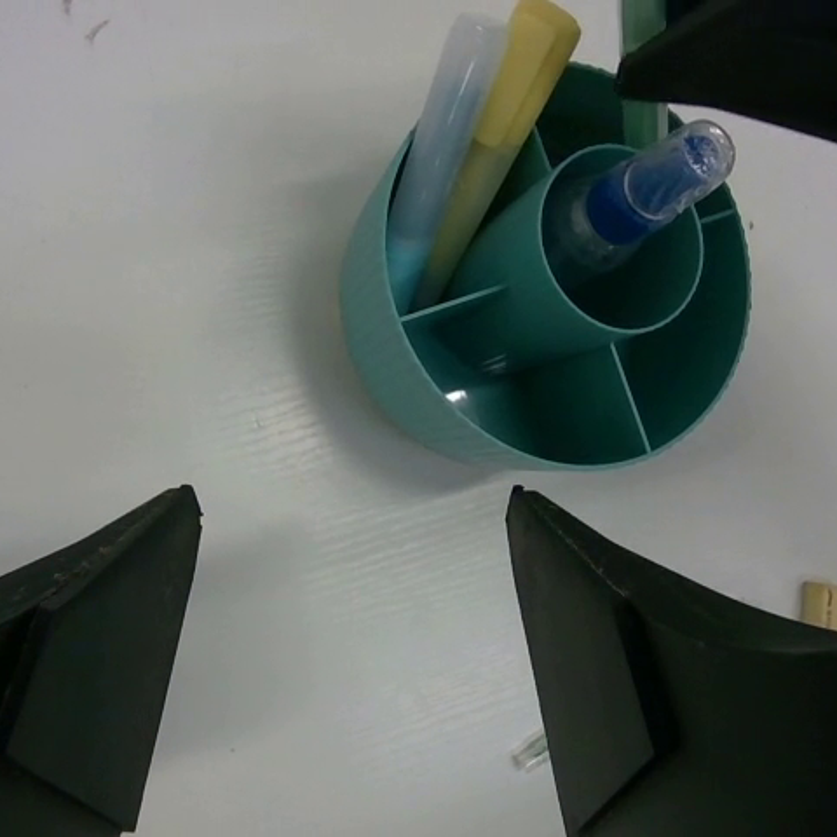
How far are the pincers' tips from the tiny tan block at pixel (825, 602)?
33.6cm

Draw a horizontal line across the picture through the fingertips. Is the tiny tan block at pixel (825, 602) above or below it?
below

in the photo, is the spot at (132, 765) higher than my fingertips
no

